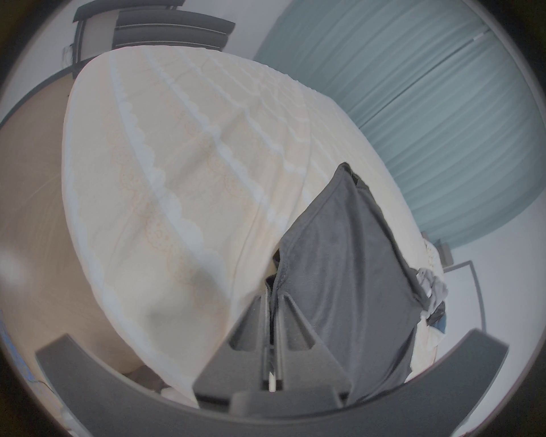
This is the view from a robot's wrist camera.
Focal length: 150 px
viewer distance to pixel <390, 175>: 863 mm
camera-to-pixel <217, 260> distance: 102 mm
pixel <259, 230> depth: 130 mm
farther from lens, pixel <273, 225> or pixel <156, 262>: pixel <273, 225>
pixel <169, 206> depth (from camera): 95 mm
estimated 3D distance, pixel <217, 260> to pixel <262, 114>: 230 mm
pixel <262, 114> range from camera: 211 mm
